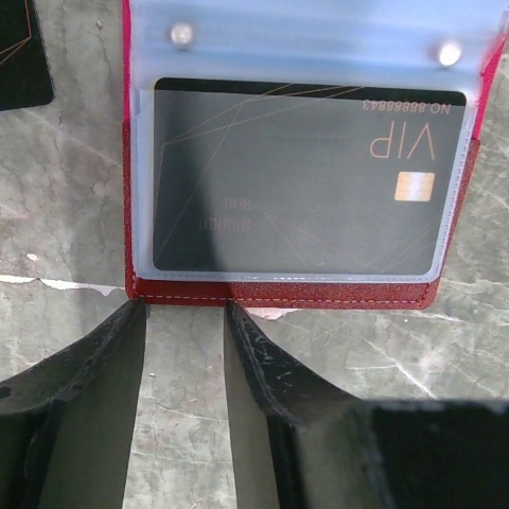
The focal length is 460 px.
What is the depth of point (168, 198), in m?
0.13
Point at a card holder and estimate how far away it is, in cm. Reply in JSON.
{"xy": [304, 106], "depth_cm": 12.2}
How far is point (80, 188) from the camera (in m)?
0.14
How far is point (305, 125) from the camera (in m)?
0.12
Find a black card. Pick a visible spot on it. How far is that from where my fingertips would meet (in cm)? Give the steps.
Where the fingertips would meet: pixel (183, 311), depth ≈ 14.9 cm
Black card: pixel (304, 169), depth ≈ 12.8 cm
Forward = object depth - fingertip depth = 12.8 - 14.9 = -2.1 cm
Right of the fingertips ≈ 3.5 cm
Down from the fingertips ≈ -4.2 cm
Distance = sqrt(forward^2 + right^2 + down^2) = sqrt((-2.1)^2 + 3.5^2 + (-4.2)^2) = 5.9 cm
